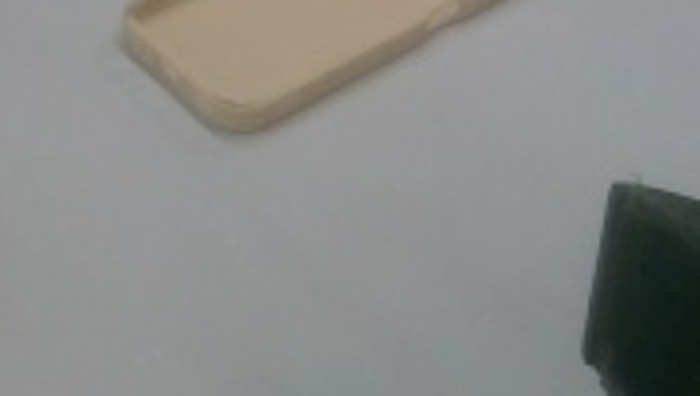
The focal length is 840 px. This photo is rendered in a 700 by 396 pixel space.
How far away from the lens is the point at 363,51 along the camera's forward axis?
302 millimetres

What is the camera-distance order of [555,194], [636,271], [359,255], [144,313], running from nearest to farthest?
1. [636,271]
2. [144,313]
3. [359,255]
4. [555,194]

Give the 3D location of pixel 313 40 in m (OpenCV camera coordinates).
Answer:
(-0.014, -0.059, 0.316)

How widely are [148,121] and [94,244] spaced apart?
0.06 metres

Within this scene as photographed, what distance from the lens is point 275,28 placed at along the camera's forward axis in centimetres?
31.9

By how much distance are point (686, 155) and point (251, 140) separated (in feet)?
0.46

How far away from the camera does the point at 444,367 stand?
0.760 ft

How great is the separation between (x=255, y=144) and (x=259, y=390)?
9.1cm

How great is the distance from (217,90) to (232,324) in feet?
0.32

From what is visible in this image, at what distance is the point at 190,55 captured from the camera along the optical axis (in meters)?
0.31

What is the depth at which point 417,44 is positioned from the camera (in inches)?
12.60

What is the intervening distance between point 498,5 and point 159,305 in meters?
0.19

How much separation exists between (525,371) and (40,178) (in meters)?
0.16

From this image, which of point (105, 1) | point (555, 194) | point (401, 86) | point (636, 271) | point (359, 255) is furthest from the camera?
point (105, 1)

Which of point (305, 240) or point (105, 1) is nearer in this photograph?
point (305, 240)

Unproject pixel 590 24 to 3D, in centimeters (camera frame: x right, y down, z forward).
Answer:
(8.9, -6.6, 33.6)

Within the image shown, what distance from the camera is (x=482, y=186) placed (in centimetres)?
27.6

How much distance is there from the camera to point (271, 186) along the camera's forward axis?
0.880 ft

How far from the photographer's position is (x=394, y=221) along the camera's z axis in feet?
0.86

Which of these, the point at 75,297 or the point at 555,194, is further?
the point at 555,194

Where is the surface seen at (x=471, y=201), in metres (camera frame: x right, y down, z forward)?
(0.036, 0.001, 0.271)

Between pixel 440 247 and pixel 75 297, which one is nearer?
pixel 75 297

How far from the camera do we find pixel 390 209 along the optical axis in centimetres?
26.6
